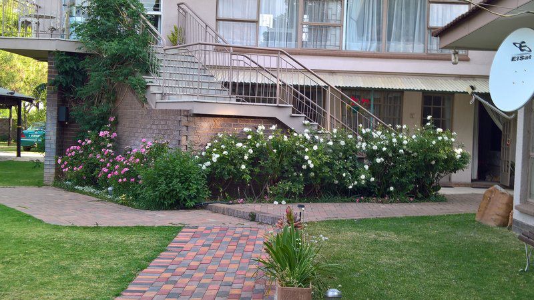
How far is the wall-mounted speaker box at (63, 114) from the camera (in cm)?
1419.5
